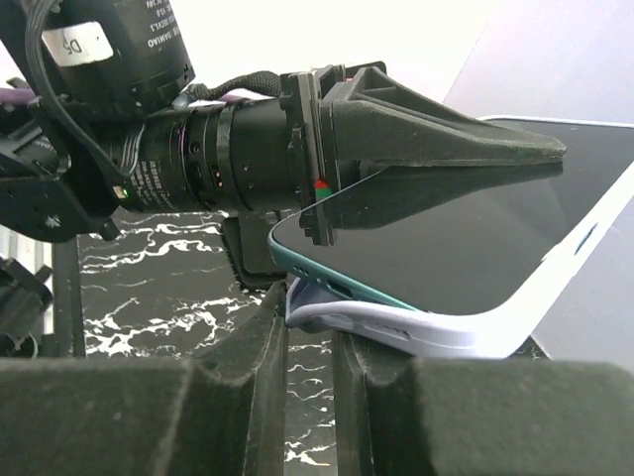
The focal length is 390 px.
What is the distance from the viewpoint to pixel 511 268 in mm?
91

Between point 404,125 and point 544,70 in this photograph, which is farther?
point 544,70

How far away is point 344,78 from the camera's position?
192mm

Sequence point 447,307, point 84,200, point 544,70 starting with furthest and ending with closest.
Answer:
1. point 544,70
2. point 84,200
3. point 447,307

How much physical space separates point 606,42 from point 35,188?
0.757 metres

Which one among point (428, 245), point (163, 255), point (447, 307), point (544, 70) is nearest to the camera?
point (447, 307)

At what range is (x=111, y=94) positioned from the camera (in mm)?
167

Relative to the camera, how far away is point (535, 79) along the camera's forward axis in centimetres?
68.4

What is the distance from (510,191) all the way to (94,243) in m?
0.590

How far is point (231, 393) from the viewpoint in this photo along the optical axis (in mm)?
43

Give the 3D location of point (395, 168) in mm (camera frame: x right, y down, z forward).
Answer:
(30, -28, 148)

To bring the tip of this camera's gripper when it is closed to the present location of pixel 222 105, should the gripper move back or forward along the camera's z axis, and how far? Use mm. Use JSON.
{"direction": "forward", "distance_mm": 38}

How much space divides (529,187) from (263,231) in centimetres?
56.2

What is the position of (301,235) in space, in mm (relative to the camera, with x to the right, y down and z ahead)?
(-5, -2, 116)

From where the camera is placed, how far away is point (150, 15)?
0.157m

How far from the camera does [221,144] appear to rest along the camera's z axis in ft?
0.586

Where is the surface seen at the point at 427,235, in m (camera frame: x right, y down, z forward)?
(0.030, -0.002, 0.107)

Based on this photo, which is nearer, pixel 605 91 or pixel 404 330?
pixel 404 330

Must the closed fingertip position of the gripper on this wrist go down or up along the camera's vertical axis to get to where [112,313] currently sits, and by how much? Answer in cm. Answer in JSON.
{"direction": "down", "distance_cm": 7.3}

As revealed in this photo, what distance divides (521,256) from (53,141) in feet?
0.648

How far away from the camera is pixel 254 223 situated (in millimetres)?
667

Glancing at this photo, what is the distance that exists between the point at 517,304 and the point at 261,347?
5.6cm

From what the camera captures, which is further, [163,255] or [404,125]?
[163,255]

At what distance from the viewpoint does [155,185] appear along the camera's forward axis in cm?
19.3

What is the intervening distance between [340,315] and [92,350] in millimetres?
473

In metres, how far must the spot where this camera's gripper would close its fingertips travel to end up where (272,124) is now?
0.078

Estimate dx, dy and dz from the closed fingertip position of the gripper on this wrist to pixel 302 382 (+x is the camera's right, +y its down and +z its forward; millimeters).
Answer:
(-18, 167, 367)
